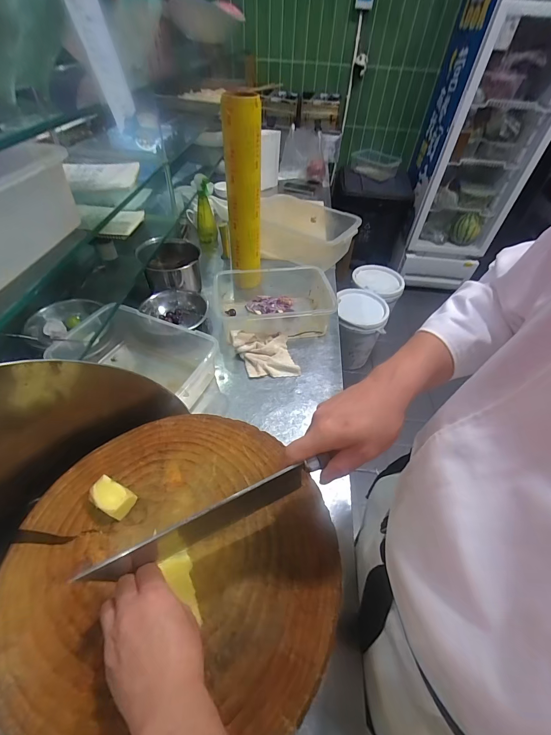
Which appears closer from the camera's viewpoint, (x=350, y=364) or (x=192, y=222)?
(x=192, y=222)

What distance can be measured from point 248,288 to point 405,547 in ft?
2.619

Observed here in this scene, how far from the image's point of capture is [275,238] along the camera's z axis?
1.086 metres

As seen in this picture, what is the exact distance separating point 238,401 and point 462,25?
222.3 centimetres

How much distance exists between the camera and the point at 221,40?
4.320ft

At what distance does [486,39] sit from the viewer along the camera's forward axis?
54.38 inches

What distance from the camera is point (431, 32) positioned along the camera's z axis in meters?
1.703

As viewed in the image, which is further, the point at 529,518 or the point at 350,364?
the point at 350,364

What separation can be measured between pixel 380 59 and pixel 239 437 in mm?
2427

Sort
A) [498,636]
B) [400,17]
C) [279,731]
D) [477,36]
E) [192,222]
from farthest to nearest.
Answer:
[400,17] > [477,36] > [192,222] > [279,731] > [498,636]

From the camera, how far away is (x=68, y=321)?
2.556ft

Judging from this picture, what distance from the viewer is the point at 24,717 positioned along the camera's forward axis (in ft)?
0.970

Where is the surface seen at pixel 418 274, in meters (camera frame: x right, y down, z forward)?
(0.969, -0.626, 2.076)

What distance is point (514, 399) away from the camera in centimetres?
23.2

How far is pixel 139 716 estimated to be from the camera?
0.780 feet

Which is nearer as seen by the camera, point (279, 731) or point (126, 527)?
point (279, 731)

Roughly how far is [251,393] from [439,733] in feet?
1.810

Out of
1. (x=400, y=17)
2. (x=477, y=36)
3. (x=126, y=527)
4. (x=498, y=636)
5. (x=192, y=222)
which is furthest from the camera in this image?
(x=400, y=17)

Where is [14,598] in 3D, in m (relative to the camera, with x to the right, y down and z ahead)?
(-0.303, 0.267, 0.356)

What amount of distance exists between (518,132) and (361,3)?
1053mm

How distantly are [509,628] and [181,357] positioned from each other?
0.715 m

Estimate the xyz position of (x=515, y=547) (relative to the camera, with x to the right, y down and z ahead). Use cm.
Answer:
(15.0, 11.3, 19.2)

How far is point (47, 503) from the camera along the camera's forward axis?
0.421 meters
